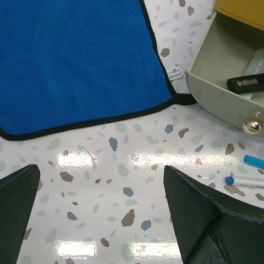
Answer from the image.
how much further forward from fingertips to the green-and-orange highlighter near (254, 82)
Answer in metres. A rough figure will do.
0.17 metres
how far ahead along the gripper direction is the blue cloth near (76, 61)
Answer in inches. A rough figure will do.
10 inches
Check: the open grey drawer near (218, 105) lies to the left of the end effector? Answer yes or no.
no
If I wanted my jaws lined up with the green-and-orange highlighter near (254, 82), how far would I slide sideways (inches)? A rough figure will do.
right: 8 inches
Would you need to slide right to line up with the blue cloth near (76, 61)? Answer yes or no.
no
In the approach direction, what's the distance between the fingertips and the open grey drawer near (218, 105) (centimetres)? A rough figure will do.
14 centimetres
